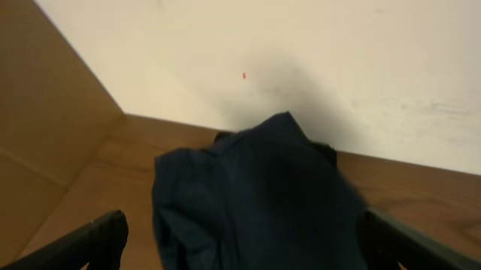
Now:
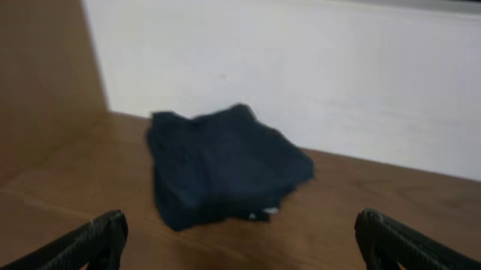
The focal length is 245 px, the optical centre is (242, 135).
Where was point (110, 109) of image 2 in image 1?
[126, 111]
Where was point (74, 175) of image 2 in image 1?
hidden
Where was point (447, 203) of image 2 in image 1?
out of view
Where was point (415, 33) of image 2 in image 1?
out of view
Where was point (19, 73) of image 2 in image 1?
out of view
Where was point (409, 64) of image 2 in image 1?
out of view
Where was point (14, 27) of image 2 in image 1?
out of view
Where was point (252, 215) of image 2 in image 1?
out of view
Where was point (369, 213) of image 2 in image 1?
on the gripper
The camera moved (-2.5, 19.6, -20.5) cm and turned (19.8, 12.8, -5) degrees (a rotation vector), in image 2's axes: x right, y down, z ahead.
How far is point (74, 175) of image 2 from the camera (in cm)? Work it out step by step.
In image 1: hidden, so can't triangulate
Depth by eye ≈ 51.2 cm
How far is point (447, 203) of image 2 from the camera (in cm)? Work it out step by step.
In image 1: out of view, so can't triangulate
Depth by eye ≈ 53.2 cm
